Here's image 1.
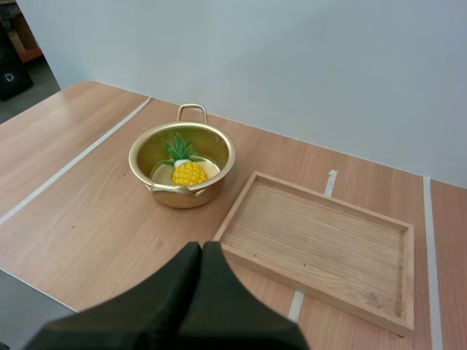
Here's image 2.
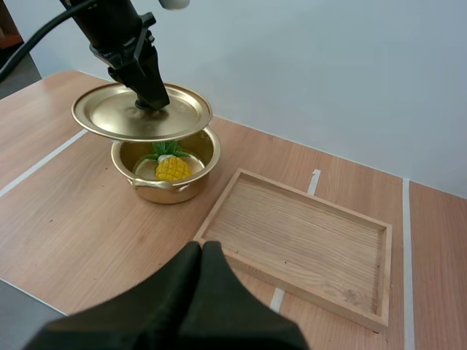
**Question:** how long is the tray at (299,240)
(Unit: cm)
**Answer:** About 26.0 centimetres.

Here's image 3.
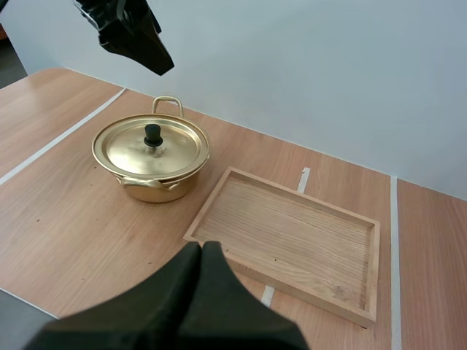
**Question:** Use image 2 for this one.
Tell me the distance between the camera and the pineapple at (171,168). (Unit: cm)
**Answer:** Roughly 43.0 centimetres.

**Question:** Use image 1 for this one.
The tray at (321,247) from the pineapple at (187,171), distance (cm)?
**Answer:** Looks like 22.6 centimetres.

